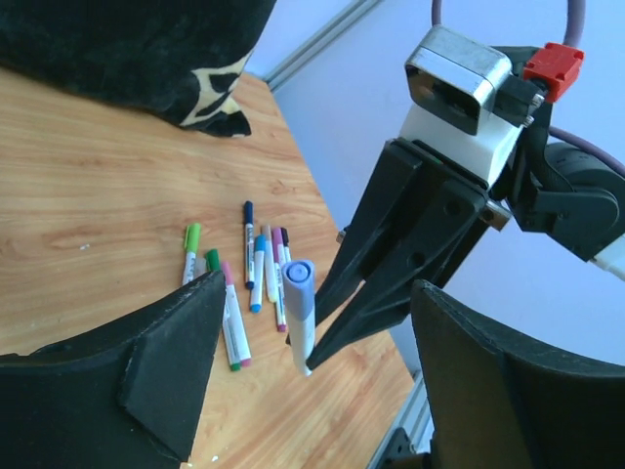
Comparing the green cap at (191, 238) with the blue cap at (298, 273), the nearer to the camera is the blue cap.
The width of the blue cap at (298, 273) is 1.1 cm.
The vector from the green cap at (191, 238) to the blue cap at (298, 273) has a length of 31.8 cm.
